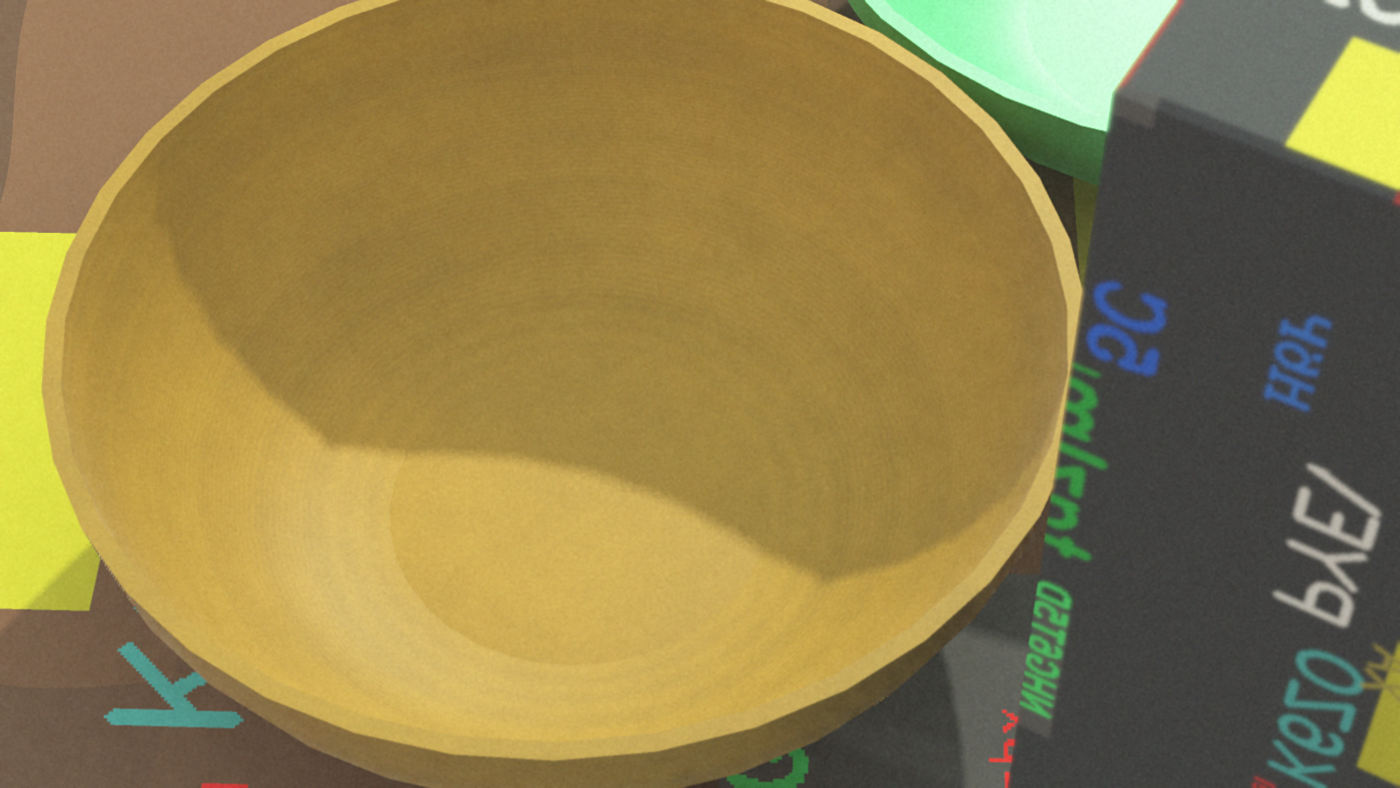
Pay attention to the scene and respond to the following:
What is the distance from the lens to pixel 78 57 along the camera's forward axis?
21.61 inches

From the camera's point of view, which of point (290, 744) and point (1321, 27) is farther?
point (290, 744)

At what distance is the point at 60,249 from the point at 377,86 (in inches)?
2.95

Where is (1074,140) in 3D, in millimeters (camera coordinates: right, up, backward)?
(64, 43, -471)

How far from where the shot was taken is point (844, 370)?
0.482m

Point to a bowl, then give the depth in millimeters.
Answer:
(564,381), 490 millimeters

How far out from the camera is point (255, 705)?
15.59 inches

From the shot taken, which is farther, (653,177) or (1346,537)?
(653,177)

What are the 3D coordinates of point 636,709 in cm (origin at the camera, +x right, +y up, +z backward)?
(-1.0, -5.1, -44.4)

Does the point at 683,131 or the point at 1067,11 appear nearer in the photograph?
the point at 683,131

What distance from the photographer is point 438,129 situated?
1.620 feet

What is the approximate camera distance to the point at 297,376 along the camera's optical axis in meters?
0.480

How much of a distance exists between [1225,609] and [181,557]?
0.212m

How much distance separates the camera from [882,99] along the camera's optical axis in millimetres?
475

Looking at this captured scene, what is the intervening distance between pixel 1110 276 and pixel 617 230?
0.837ft

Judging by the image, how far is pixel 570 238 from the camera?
0.500 m

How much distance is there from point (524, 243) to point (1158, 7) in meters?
0.142

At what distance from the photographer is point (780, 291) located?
49.2 cm
